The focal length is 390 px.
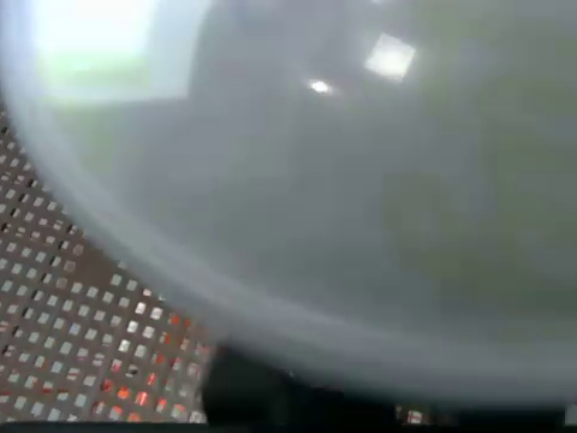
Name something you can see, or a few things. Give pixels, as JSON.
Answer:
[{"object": "pale plastic lid", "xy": [397, 206]}]

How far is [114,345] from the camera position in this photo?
0.784 ft

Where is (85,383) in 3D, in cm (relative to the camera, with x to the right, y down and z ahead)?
(-11.4, 9.4, 23.3)

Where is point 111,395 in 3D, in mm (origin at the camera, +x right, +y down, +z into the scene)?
(-98, 99, 228)

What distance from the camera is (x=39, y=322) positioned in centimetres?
24.9

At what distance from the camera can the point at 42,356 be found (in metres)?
0.242

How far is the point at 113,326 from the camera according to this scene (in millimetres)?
246

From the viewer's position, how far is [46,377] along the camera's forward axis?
23.7 cm

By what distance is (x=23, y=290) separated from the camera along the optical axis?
25.8cm

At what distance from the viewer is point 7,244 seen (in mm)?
270

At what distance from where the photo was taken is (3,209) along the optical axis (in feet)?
0.925
